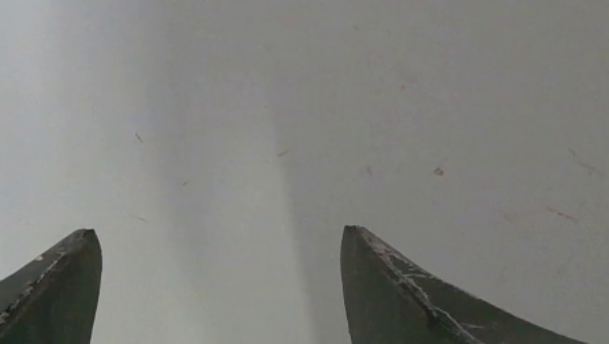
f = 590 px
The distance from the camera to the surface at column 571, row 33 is 12.8 in.
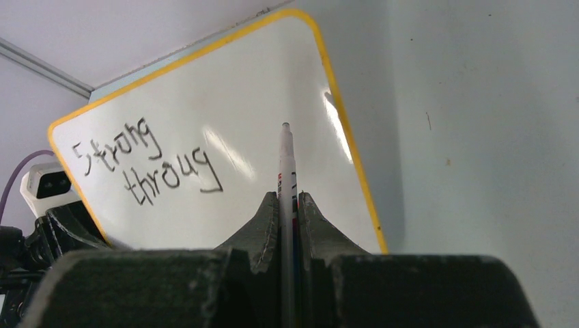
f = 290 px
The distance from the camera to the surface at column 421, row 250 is 12.3 in.
